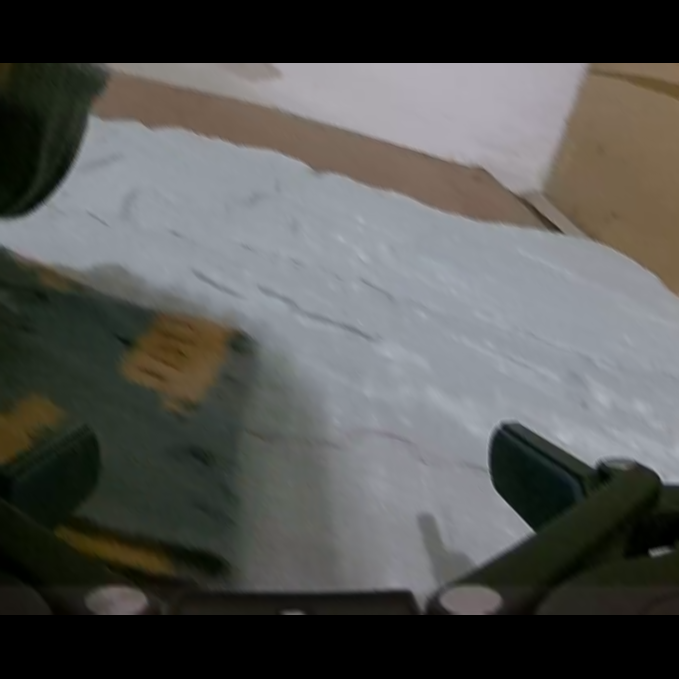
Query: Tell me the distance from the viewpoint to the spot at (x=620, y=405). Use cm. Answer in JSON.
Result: {"value_cm": 38.0}
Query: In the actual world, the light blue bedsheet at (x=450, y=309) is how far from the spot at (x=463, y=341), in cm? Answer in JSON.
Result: {"value_cm": 4.7}
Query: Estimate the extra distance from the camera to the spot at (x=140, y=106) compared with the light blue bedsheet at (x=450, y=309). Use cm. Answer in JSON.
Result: {"value_cm": 55.2}
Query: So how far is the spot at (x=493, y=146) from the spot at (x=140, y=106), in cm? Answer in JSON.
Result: {"value_cm": 87.9}
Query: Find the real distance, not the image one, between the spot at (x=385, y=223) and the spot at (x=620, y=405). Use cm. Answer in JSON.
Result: {"value_cm": 27.7}
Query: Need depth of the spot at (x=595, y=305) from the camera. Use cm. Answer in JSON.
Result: {"value_cm": 54.2}
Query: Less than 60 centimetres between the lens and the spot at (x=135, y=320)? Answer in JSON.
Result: {"value": true}
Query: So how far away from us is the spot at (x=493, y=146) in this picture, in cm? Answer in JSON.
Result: {"value_cm": 143.9}
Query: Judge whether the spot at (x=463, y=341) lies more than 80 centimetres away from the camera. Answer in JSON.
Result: {"value": false}
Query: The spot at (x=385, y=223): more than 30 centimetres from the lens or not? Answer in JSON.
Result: {"value": true}
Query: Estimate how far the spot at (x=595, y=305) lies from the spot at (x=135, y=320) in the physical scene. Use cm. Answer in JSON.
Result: {"value_cm": 43.6}
